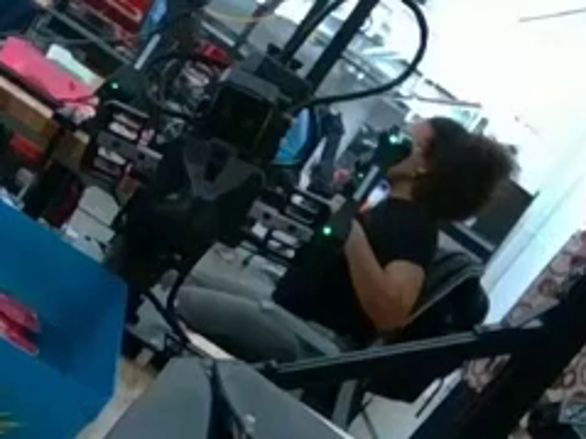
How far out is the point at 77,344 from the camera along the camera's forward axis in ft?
2.14

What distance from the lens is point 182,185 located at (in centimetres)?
57.1

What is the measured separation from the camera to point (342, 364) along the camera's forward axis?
0.77m

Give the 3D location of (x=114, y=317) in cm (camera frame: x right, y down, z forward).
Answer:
(-14.2, 7.8, 61.7)

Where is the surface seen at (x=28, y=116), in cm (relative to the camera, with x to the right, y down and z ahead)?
(-57.8, -22.7, 168.3)

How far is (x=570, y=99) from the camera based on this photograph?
4.72 meters

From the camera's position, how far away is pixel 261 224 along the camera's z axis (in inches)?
24.33

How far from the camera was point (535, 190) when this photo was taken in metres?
4.74

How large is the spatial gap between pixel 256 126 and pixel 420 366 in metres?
0.31

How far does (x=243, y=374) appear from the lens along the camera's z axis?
0.10m

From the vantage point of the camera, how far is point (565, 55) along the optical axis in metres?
4.68

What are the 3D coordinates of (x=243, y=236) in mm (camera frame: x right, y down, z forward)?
(-39, 13, 604)

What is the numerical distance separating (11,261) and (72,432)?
0.26 meters

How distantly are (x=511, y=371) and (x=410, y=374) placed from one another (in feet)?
0.29

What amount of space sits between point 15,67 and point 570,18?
11.680ft

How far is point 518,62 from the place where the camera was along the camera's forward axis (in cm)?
470.0
